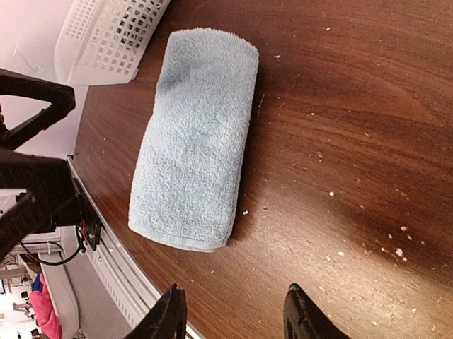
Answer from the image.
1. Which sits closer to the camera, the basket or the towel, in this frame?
The towel
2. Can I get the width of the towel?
3.0 inches
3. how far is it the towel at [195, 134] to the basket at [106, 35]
8.0 inches
